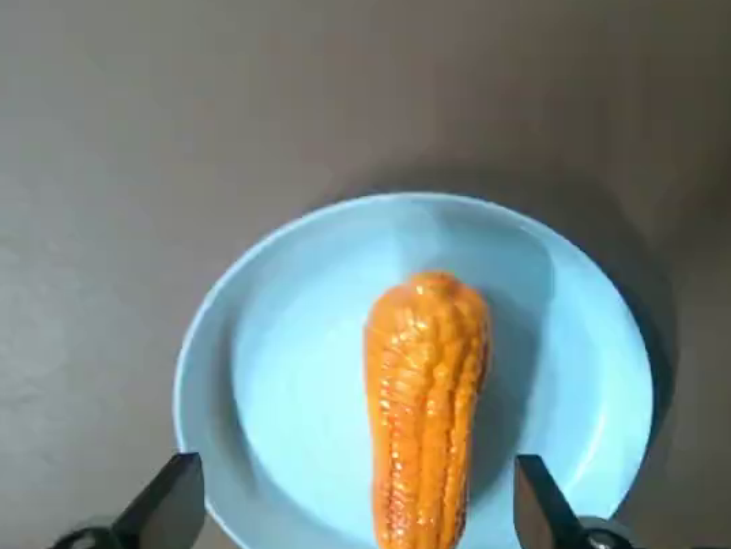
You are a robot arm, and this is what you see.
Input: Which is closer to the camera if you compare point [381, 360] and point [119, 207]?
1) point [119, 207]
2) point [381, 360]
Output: 2
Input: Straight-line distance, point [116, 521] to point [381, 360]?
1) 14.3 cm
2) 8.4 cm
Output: 2
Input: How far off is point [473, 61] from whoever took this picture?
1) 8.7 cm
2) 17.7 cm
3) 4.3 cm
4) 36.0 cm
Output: 2
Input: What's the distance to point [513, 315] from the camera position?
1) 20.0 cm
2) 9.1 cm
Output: 1
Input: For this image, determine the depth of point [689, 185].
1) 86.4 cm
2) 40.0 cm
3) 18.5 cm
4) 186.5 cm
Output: 3
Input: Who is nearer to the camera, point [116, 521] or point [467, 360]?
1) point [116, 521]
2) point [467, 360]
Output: 1
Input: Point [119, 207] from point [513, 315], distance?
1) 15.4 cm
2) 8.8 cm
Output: 1
